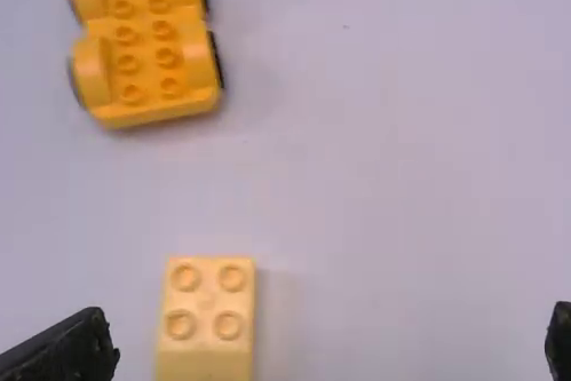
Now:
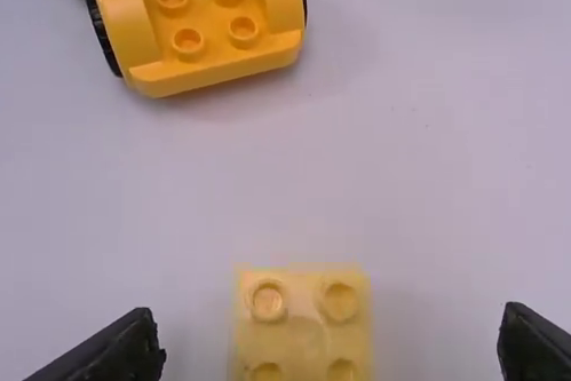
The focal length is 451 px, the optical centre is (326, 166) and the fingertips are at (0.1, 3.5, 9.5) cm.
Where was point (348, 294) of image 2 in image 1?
[236, 272]
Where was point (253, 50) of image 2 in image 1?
[176, 100]
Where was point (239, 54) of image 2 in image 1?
[167, 102]
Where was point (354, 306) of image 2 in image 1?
[239, 280]
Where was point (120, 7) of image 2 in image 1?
[86, 68]
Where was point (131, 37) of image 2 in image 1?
[92, 88]
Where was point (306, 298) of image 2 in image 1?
[210, 275]
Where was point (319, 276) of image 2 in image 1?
[220, 261]
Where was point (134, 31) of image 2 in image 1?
[95, 84]
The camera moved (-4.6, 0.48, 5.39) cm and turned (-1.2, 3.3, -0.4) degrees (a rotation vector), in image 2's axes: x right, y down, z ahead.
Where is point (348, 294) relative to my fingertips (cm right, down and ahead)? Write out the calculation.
Match in image 1: (236, 272)
Lens distortion: small
With the camera's turn undone = (236, 272) rotated by (1.2, -3.3, 0.4) degrees = (208, 263)
Parallax in x = 208 - 348 = -140 px
Pixels from centre = 208 - 326 = -118 px
Depth = (focal length * move right - pixels from centre * move ahead) / parallax = (451 * (-4.6) - (-118) * 5.39) / (-140) = (-2074.6 - (-636.02)) / (-140) = -1438.58 / (-140) = 10.3 cm
Right of the camera = (x - centre x) * depth / focal length = (348 - 326) * 10.3 / 451 = 0.5 cm
Down from the camera = (y - centre y) * depth / focal length = (294 - 166) * 10.3 / 451 = 2.9 cm
Offset = (right, down, depth) - fingertips = (0.5, 2.9, 10.3) - (0.1, 3.5, 9.5) = (0.4, -0.6, 0.8) cm
Between the fingers? maybe
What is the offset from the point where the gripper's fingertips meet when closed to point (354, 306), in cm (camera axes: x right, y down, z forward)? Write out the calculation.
Match in image 1: (239, 280)
Lens distortion: small
With the camera's turn undone = (239, 280) rotated by (1.2, -3.3, 0.4) degrees = (211, 271)
Parallax in x = 211 - 354 = -143 px
Pixels from centre = 211 - 326 = -115 px
Depth = (focal length * move right - pixels from centre * move ahead) / parallax = (451 * (-4.6) - (-115) * 5.39) / (-143) = (-2074.6 - (-619.85)) / (-143) = -1454.75 / (-143) = 10.2 cm
Right of the camera = (x - centre x) * depth / focal length = (354 - 326) * 10.2 / 451 = 0.6 cm
Down from the camera = (y - centre y) * depth / focal length = (306 - 166) * 10.2 / 451 = 3.2 cm
Offset = (right, down, depth) - fingertips = (0.6, 3.2, 10.2) - (0.1, 3.5, 9.5) = (0.5, -0.3, 0.7) cm
Between the fingers? maybe
